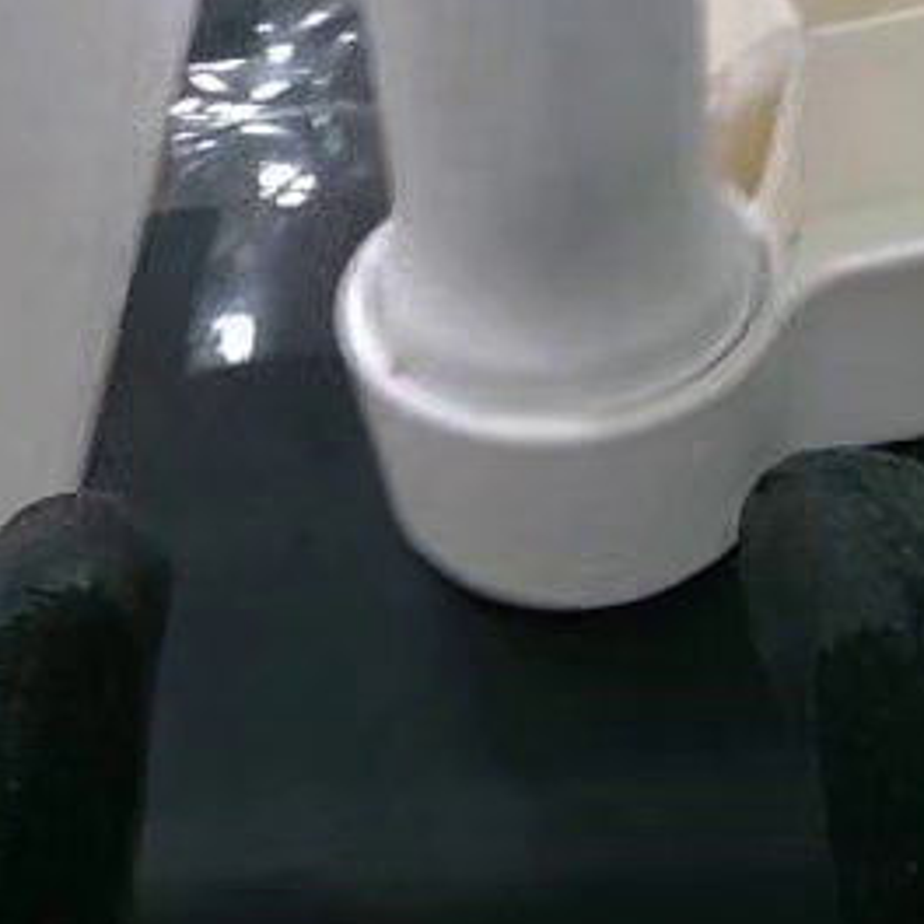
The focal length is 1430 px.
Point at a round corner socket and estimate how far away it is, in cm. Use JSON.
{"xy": [586, 505], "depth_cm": 17.2}
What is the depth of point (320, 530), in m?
0.214
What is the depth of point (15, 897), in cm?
6.8
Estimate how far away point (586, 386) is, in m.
0.165
